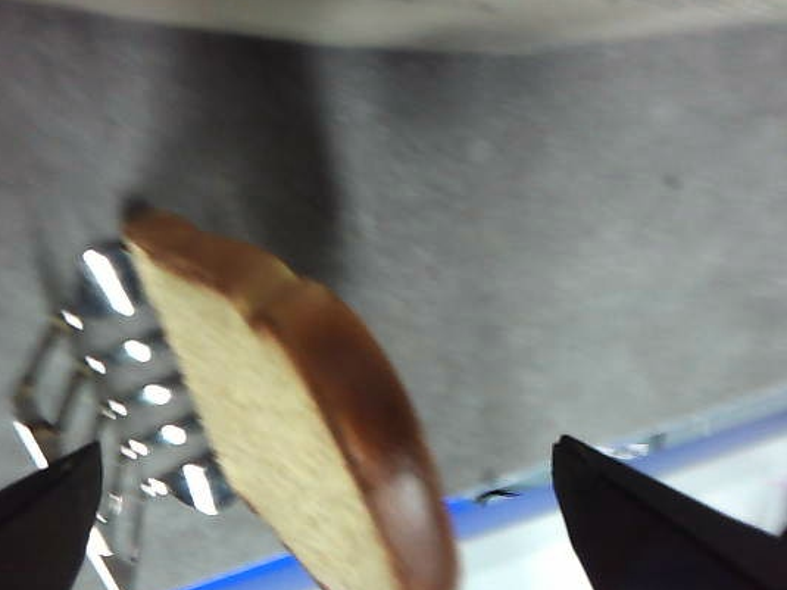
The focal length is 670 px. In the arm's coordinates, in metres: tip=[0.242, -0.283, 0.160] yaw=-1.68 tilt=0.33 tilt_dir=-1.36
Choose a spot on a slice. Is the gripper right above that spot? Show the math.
Slice: at (291, 430)
Going straight down, the gripper lands at: (299, 433)
Gap right in the image ≈ 0.001 m
Gap up in the image ≈ -0.004 m
Image right, in the arm's axes = (cos(yaw), sin(yaw)) = (cos(-1.68), sin(-1.68)) = (-0.109, -0.994)
Image up, in the arm's axes = (-sin(yaw), cos(yaw)) = (0.994, -0.109)
Move = gap right * image right + gap up * image up = 0.001 * (-0.109, -0.994) + (-0.004) * (0.994, -0.109) = (-0.004, -0.001) m
Target = tip + move = (0.242, -0.283) + (-0.004, -0.001) = (0.238, -0.284) m
Length of the move = sqrt((-0.004)^2 + (-0.001)^2) = 0.004 m
Lined up (within 0.02 m)? 0.004 < 0.02, so yes
